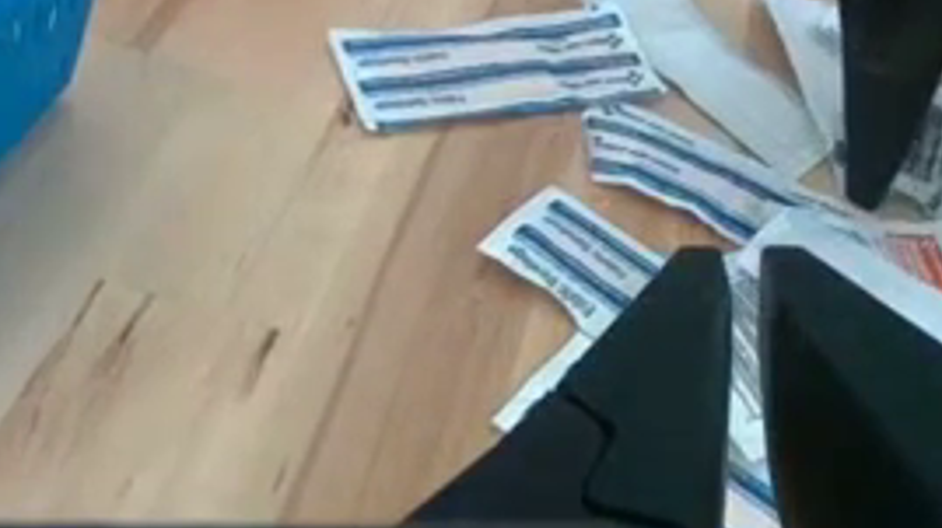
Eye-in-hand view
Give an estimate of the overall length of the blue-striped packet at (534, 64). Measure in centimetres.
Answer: About 9.0 cm.
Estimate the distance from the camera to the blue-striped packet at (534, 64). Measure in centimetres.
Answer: About 32.7 cm.
